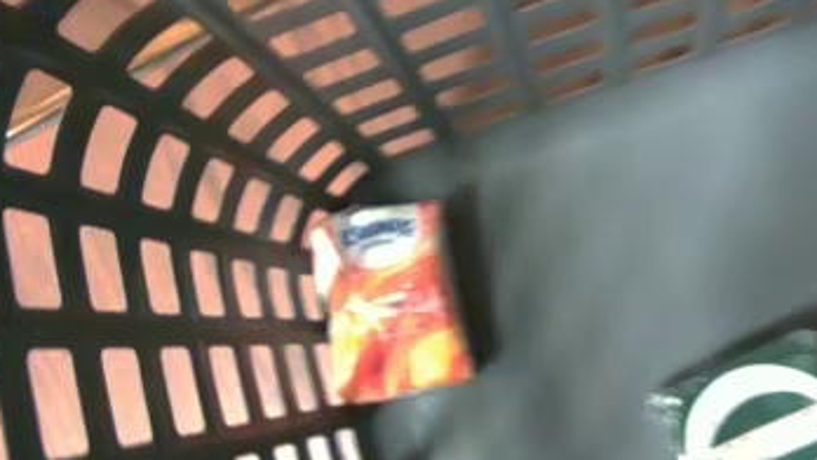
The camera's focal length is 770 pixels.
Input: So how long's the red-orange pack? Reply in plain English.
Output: Measured end to end, the red-orange pack is approximately 7.3 cm.
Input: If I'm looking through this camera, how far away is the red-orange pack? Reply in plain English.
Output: The red-orange pack has a depth from the camera of 29.5 cm.
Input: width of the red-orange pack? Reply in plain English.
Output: The red-orange pack is roughly 4.8 cm across.
